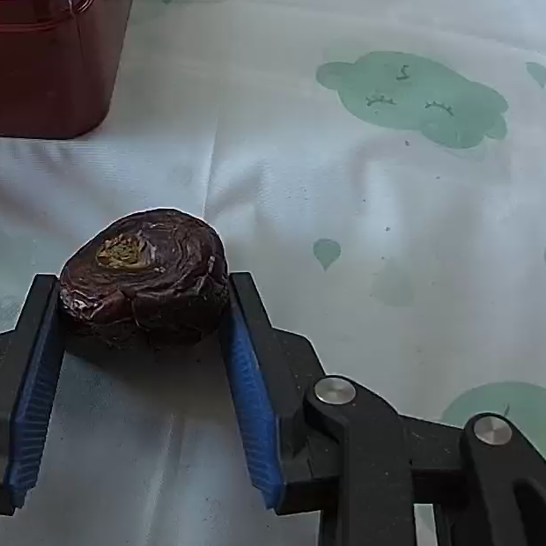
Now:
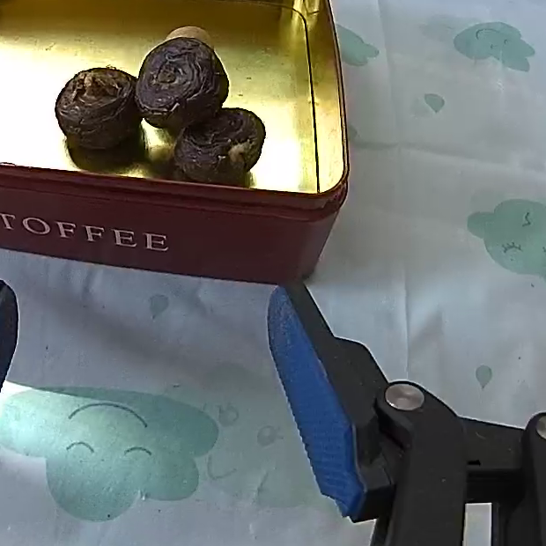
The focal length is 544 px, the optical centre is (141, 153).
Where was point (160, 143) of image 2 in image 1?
out of view
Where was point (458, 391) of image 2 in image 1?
[289, 272]
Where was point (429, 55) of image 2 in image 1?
out of view
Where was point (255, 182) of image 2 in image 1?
hidden
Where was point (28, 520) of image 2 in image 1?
out of view
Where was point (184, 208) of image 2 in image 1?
out of view
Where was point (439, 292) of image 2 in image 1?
[265, 146]
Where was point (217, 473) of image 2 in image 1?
out of view
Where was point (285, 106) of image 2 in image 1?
out of view
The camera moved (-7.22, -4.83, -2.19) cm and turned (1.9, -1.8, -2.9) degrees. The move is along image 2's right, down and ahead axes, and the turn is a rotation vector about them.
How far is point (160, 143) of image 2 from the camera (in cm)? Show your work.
In image 1: out of view, so can't triangulate
Estimated depth ≈ 23.6 cm
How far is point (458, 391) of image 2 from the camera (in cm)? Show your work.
In image 1: (289, 272)
Lens distortion: too large to triangulate
Estimated depth ≈ 15.5 cm
